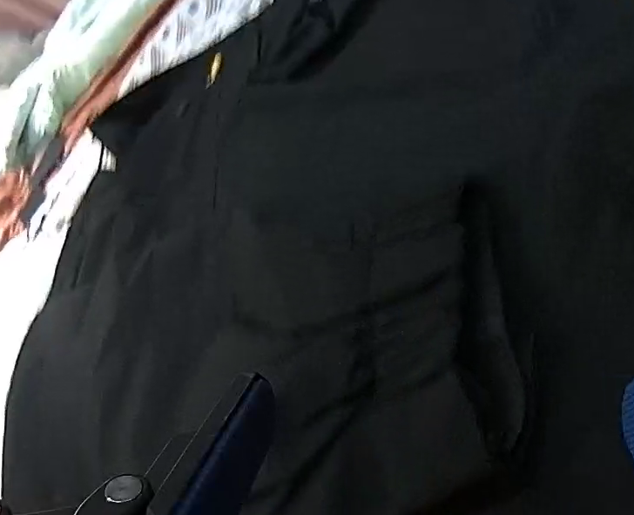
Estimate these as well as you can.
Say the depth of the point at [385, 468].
153 mm
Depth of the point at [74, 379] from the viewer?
366 mm
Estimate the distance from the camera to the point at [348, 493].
159 mm
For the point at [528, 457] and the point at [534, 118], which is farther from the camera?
the point at [534, 118]
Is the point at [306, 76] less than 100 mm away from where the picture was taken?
no
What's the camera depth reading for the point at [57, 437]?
353 mm
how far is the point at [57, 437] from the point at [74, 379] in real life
47 mm
